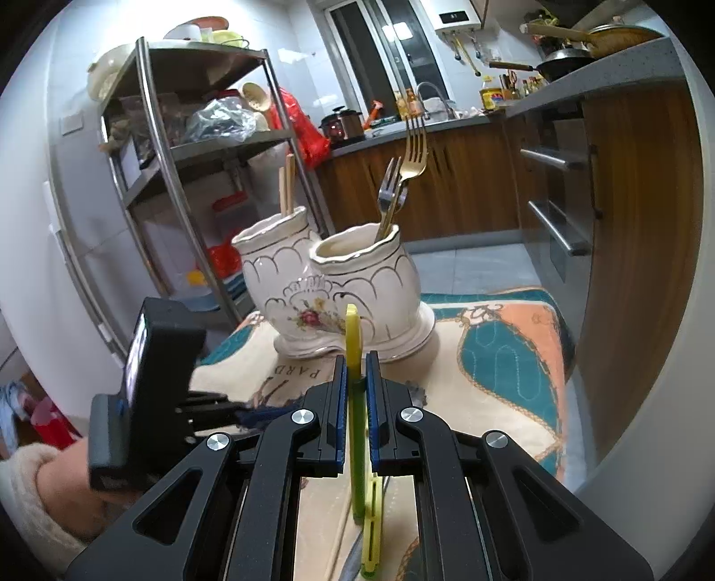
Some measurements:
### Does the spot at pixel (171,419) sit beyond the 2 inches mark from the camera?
Yes

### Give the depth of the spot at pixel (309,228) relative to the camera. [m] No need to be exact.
0.26 metres

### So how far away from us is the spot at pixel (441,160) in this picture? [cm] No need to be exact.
137 centimetres

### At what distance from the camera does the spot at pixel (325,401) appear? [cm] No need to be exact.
9 centimetres

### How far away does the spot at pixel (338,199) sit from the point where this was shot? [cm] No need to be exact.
172 centimetres

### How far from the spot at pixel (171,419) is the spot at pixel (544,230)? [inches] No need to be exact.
45 inches

